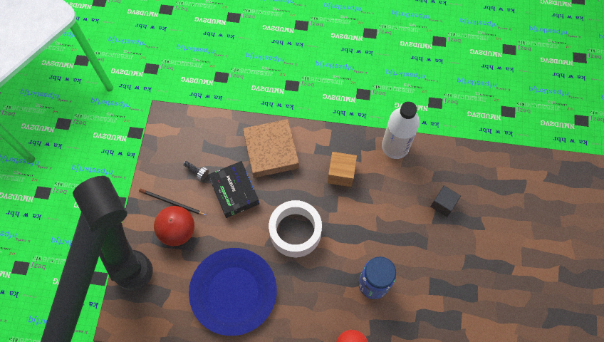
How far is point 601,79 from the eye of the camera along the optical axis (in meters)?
2.394

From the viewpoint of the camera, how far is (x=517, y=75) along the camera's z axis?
7.870 feet

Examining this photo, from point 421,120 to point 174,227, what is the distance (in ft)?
4.424

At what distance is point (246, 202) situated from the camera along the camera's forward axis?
4.138ft

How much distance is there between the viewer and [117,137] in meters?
2.298

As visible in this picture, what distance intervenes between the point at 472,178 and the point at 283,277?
1.440 ft

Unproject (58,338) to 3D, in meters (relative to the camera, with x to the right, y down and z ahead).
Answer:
(-0.365, 0.252, 0.954)

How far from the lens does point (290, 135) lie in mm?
1312

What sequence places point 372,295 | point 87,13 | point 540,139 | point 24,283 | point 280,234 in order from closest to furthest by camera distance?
point 372,295, point 280,234, point 24,283, point 540,139, point 87,13

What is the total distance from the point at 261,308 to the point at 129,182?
3.878 ft

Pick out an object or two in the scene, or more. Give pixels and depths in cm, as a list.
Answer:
- block [445, 201]: 125.2 cm
- bottle [401, 131]: 121.0 cm

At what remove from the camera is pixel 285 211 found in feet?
4.096

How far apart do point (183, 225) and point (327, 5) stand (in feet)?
5.057

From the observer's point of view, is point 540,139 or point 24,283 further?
point 540,139

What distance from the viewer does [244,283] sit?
4.027 feet

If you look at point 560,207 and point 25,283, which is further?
point 25,283

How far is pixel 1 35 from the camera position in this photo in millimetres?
1914

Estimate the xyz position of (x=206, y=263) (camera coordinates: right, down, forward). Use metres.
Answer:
(-0.186, 0.179, 1.232)
